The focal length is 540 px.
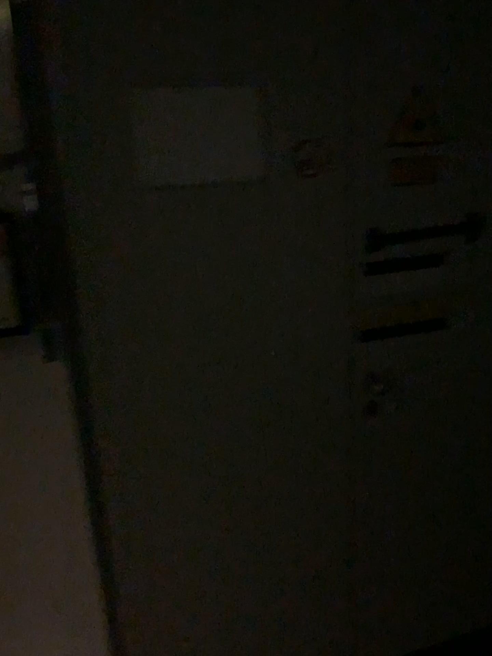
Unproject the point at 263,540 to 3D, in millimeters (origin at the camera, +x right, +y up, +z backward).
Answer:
(54, -627, -1553)

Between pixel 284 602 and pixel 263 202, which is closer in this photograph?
pixel 263 202

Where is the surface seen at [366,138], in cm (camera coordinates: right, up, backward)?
(30, 45, -135)

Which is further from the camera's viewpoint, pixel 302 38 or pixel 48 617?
pixel 48 617

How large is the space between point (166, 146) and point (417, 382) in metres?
0.95

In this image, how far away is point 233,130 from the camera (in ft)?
4.11

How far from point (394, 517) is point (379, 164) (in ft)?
3.45

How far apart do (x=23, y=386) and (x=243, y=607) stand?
0.91m

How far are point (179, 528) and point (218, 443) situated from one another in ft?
0.84

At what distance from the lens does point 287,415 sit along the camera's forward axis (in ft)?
4.85

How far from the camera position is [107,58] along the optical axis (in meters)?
1.14

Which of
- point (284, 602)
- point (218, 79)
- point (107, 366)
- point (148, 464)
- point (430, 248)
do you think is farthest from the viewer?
point (284, 602)

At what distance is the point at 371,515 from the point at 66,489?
892 millimetres

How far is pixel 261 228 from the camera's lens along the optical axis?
1332 millimetres

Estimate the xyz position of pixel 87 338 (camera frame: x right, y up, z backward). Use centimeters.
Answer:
(-37, -4, -128)

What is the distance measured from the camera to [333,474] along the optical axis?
1568 mm

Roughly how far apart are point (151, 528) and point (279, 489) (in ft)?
1.19

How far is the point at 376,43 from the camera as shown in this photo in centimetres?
130

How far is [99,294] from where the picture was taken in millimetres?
1257

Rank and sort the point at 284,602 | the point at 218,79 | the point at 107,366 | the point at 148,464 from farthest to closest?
the point at 284,602
the point at 148,464
the point at 107,366
the point at 218,79

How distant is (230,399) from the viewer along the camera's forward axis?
1419mm

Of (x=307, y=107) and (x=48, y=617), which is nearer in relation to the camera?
(x=307, y=107)

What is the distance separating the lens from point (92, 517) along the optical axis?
54.8 inches
